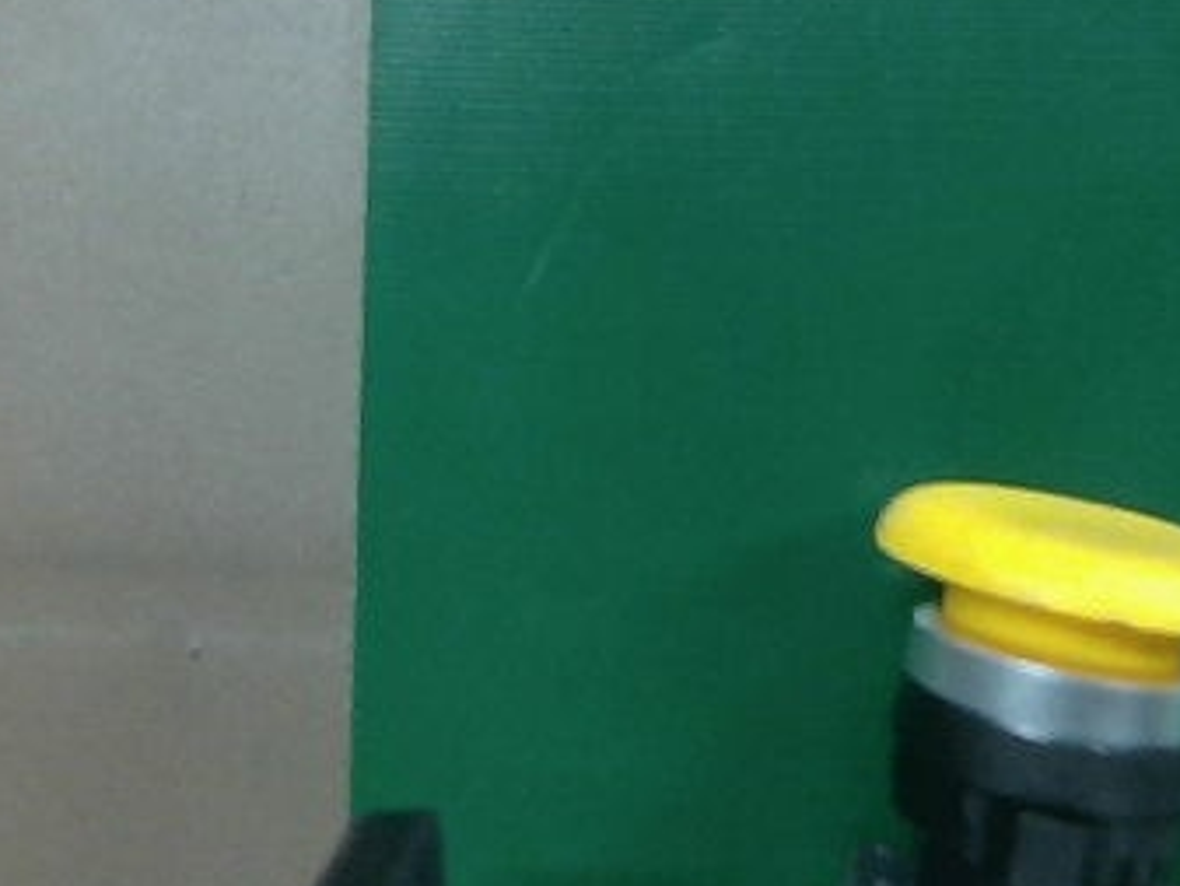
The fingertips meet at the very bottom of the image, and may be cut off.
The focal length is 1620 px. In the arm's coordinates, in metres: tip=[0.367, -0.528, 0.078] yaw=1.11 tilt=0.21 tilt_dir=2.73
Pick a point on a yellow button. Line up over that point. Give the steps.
Yellow button: pixel (1073, 625)
Where the gripper would land: (932, 853)
Offset right in the picture ≈ 0.013 m
Offset up in the picture ≈ 0.023 m
Picture right, in the arm's axes = (cos(yaw), sin(yaw)) = (cos(1.11), sin(1.11)) = (0.445, 0.896)
Picture up, in the arm's axes = (-sin(yaw), cos(yaw)) = (-0.896, 0.445)
Move = offset right * picture right + offset up * picture up = 0.013 * (0.445, 0.896) + 0.023 * (-0.896, 0.445) = (-0.015, 0.022) m
Target = tip + move = (0.367, -0.528) + (-0.015, 0.022) = (0.352, -0.506) m
Distance to move = sqrt((-0.015)^2 + 0.022^2) = 0.027 m
Already lined up (within 0.02 m)? 0.027 >= 0.02, so no
